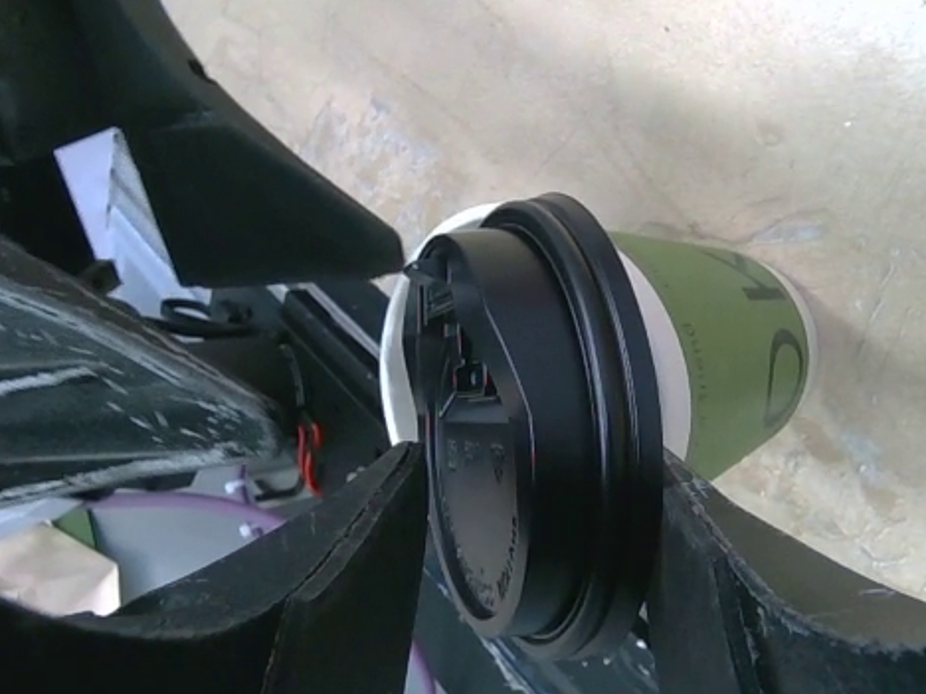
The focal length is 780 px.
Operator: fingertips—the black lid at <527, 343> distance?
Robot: Approx. 3.7 cm.
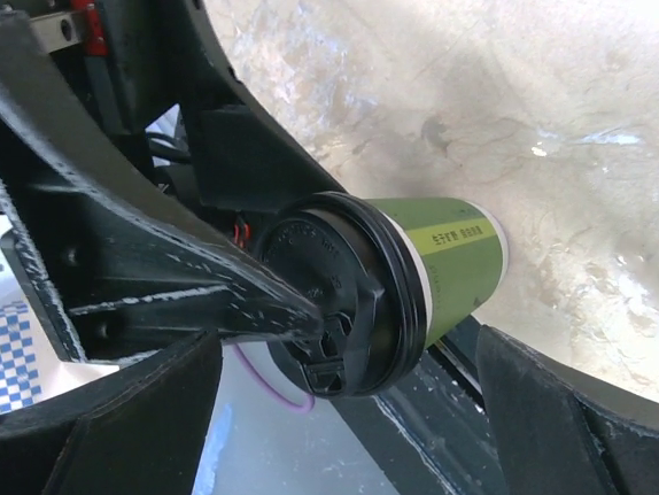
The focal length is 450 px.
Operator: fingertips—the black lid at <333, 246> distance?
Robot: Approx. 3.4 cm.
